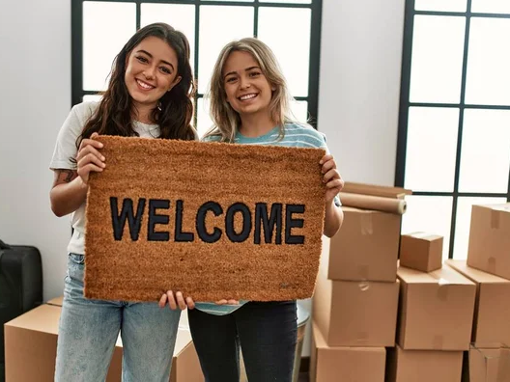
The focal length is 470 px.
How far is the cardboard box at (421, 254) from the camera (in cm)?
210.2
